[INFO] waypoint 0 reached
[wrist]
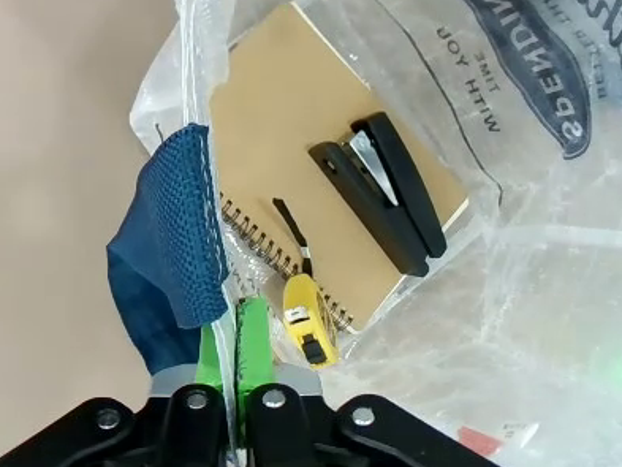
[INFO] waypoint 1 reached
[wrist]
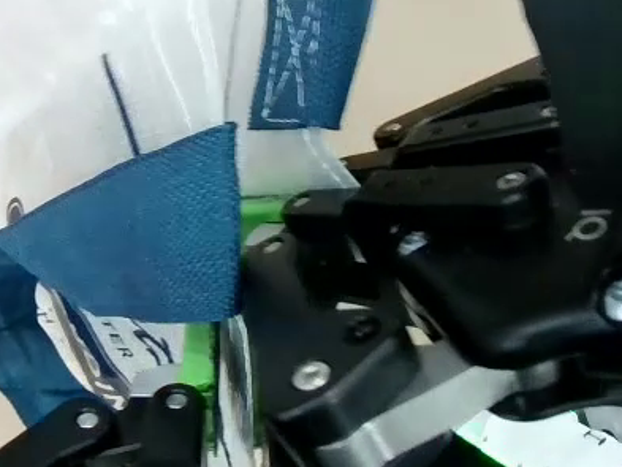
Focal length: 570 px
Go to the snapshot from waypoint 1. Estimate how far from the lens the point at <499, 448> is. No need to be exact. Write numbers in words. Seventy centimetres.
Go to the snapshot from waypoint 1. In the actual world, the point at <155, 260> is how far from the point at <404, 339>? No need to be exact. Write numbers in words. Five centimetres.
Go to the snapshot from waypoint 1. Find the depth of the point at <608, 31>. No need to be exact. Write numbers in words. Six centimetres.
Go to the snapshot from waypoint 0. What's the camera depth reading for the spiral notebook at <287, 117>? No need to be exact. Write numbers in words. Thirty-eight centimetres.
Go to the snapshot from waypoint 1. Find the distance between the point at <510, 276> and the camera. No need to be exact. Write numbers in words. Nine centimetres.
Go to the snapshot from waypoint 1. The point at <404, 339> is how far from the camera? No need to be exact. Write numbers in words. Nine centimetres.
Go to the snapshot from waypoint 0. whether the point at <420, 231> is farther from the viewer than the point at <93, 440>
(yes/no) Yes.
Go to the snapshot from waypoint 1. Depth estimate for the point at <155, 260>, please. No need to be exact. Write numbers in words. Eleven centimetres.
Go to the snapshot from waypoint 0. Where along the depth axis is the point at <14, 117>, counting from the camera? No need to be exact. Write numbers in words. Thirty-five centimetres.
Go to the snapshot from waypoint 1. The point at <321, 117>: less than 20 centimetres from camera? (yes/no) Yes.
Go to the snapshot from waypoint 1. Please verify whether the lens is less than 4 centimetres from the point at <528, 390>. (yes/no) No.
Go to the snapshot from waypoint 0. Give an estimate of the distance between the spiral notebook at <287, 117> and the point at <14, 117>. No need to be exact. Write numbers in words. Nineteen centimetres.
